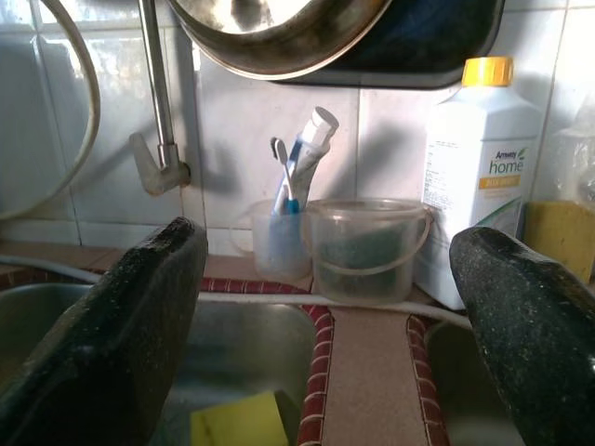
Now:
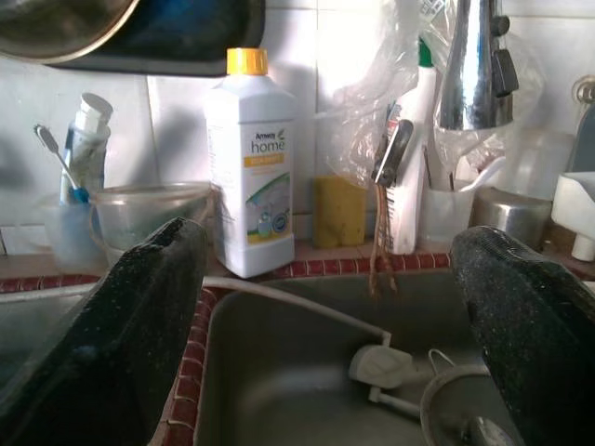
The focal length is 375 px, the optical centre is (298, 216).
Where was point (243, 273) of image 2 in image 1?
[453, 304]
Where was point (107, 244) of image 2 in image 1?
[319, 258]
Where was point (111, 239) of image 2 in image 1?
[327, 253]
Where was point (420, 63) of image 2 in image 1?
out of view
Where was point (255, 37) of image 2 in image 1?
[488, 44]
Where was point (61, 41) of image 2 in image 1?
[299, 58]
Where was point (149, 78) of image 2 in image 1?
[362, 91]
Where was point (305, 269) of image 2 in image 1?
hidden
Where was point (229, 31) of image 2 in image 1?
[468, 39]
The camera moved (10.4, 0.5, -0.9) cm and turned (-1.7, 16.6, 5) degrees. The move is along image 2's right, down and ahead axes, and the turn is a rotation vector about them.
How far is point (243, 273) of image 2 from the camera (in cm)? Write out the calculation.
Match in image 1: (453, 304)
Lens distortion: small
Corrected for the turn = (453, 304) rotated by (1.7, -16.6, -5) degrees = (342, 278)
Parallax in x = 342 − 243 = 99 px
Pixels from centre = 342 − 298 = 44 px
Depth = (focal length × move right − pixels from centre × move ahead) / parallax = (375 × 10.4 − 44 × (-0.9)) / 99 = (3900 − (-39.6)) / 99 = 3939.6 / 99 = 39.8 cm
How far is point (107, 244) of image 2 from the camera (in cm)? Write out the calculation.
Match in image 1: (319, 258)
Lens distortion: small
Corrected for the turn = (319, 258) rotated by (1.7, -16.6, -5) degrees = (212, 250)
Parallax in x = 212 − 107 = 105 px
Pixels from centre = 212 − 298 = -86 px
Depth = (focal length × move right − pixels from centre × move ahead) / parallax = (375 × 10.4 − (-86) × (-0.9)) / 105 = (3900 − 77.4) / 105 = 3822.6 / 105 = 36.4 cm
